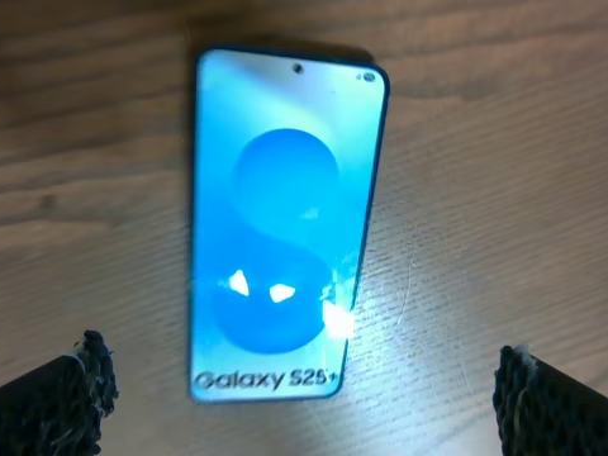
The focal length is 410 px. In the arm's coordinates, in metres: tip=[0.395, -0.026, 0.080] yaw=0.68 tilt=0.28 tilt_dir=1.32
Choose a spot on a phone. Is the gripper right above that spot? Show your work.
Phone: pixel (286, 222)
Going straight down, the gripper lands at: (262, 251)
Gap right in the image ≈ 0.010 m
Gap up in the image ≈ 0.012 m
Image right, in the arm's axes = (cos(yaw), sin(yaw)) = (cos(0.68), sin(0.68)) = (0.778, 0.629)
Image up, in the arm's axes = (-sin(yaw), cos(yaw)) = (-0.629, 0.778)
Move = gap right * image right + gap up * image up = 0.010 * (0.778, 0.629) + 0.012 * (-0.629, 0.778) = (0.000, 0.016) m
Target = tip + move = (0.395, -0.026) + (0.000, 0.016) = (0.395, -0.010) m
Length of the move = sqrt(0.000^2 + 0.016^2) = 0.016 m
Lined up (within 0.02 m)? 0.016 < 0.02, so yes
